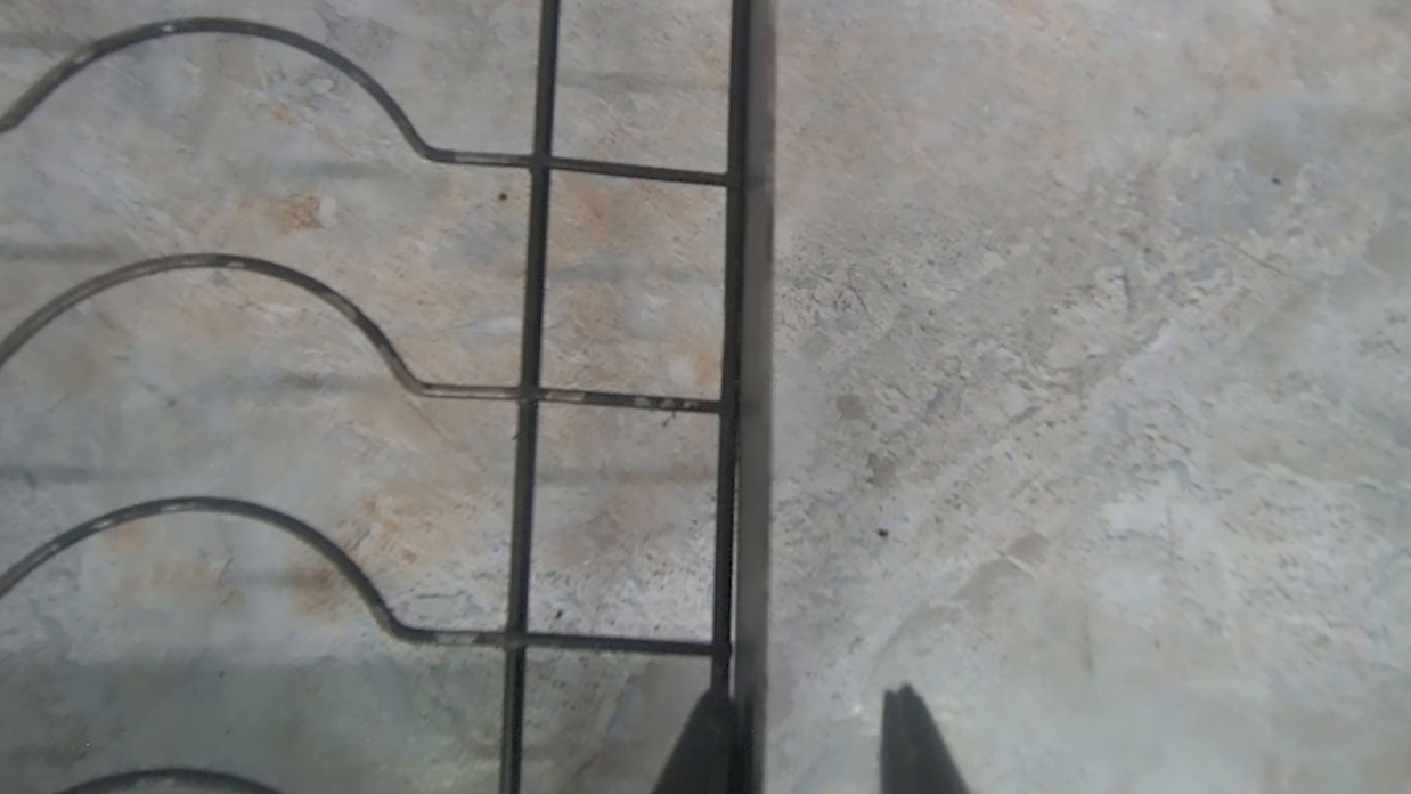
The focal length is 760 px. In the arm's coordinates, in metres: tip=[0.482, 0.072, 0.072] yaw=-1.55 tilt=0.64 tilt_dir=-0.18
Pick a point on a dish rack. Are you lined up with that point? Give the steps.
Dish rack: at (30, 574)
Going straight down, the gripper lands at: (761, 625)
Error right in the picture ≈ -0.126 m
Error up in the picture ≈ 0.013 m
Picture right, in the arm's axes = (cos(yaw), sin(yaw)) = (cos(-1.55), sin(-1.55)) = (0.021, -1.000)
Picture up, in the arm's axes = (-sin(yaw), cos(yaw)) = (1.000, 0.021)
Move = error right × picture right + error up × picture up = -0.126 × (0.021, -1.000) + 0.013 × (1.000, 0.021) = (0.010, 0.126) m
New position = tip + move = (0.482, 0.072) + (0.010, 0.126) = (0.492, 0.198) m
Length of the move = √(0.010² + 0.126²) = 0.126 m
Lined up (within 0.02 m)? 0.126 ≥ 0.02, so no
